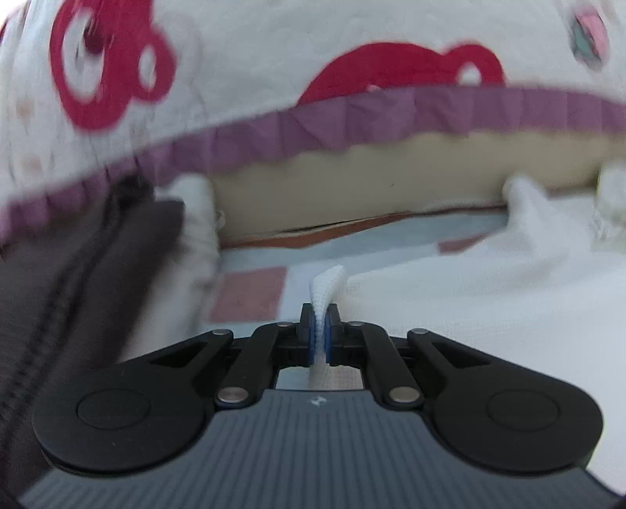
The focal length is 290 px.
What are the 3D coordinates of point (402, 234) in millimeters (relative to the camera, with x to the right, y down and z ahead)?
(75, -7, 248)

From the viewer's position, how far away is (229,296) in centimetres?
24.6

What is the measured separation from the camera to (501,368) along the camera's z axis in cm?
6.4

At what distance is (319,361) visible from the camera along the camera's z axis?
0.425 feet

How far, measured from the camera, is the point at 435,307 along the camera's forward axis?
0.151 m

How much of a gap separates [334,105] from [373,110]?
0.033m

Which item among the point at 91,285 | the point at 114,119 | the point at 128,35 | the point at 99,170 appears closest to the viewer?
the point at 91,285

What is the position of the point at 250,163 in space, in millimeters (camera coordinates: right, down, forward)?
(-63, -76, 271)

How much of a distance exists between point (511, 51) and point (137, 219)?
342 mm

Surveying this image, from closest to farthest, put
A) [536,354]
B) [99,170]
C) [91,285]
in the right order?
[536,354] → [91,285] → [99,170]

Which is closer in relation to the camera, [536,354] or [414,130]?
[536,354]

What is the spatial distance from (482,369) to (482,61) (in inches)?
9.58

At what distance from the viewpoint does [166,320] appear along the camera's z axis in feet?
0.616

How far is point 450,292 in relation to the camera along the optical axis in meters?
0.160

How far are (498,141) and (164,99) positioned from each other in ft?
1.060

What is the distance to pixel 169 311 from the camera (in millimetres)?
195

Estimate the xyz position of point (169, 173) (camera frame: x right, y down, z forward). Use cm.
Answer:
(-15.6, -7.3, 27.6)

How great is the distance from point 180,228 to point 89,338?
133 mm

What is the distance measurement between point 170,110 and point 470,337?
30.4cm

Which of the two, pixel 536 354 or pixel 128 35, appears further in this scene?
pixel 128 35

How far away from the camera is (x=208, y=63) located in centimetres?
20.8

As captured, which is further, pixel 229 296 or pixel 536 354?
pixel 229 296

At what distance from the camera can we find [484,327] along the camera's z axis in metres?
0.137
